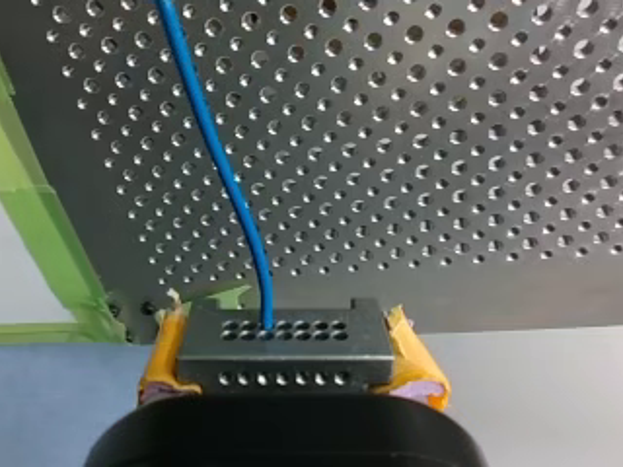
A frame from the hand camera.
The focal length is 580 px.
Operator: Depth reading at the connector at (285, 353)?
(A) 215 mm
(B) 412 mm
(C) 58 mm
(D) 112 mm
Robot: D
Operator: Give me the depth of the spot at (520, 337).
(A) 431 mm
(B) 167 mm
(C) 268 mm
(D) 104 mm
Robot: A
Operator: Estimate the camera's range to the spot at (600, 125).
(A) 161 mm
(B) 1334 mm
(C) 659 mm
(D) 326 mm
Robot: D
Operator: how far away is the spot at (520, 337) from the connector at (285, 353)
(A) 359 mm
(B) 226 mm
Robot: A
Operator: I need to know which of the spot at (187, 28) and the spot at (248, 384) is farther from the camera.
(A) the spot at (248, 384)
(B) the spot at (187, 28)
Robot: B
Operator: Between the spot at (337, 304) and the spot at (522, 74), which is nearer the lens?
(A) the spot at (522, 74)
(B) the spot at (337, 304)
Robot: A
